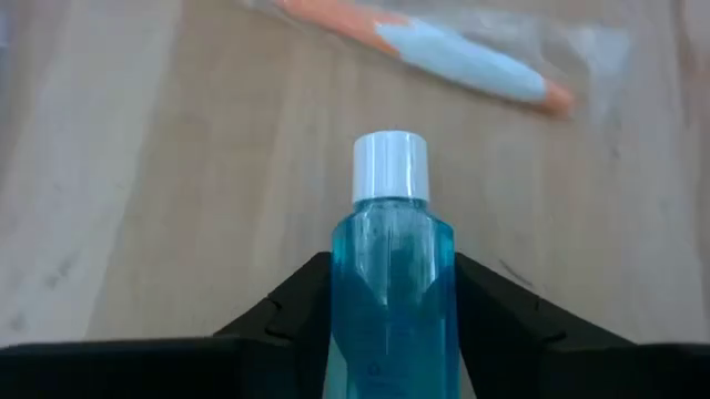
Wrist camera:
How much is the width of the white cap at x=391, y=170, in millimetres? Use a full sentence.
Measured across, the white cap at x=391, y=170 comes to 20 mm.
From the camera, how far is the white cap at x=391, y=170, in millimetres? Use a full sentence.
The white cap at x=391, y=170 has a depth from the camera of 96 mm.
